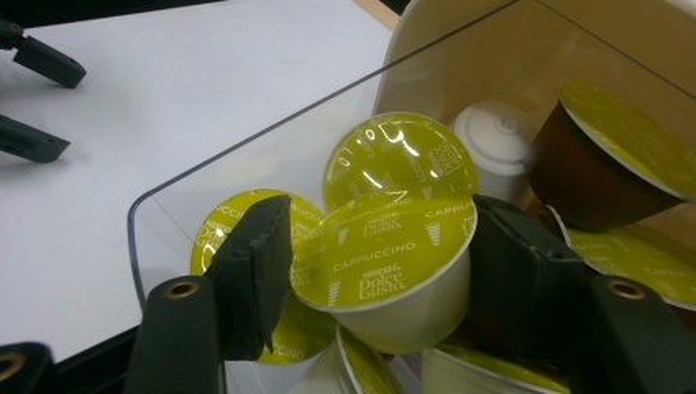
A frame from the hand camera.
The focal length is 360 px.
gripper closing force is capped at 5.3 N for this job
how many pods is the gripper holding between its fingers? it's holding one pod.
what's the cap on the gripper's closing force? the closing force is capped at 5.3 N.
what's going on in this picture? a gripper is holding a coffee pod with a yellow-green lid over a clear bin with more pods in it, next to a white surface.
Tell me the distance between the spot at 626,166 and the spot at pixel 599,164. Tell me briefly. My estimate is 0.6 centimetres.
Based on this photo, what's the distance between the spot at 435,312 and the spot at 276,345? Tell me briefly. I'd say 4.4 centimetres.
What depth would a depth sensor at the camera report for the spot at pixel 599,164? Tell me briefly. Looks like 9.9 centimetres.
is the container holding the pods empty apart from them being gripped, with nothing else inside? no, there are other pods in it
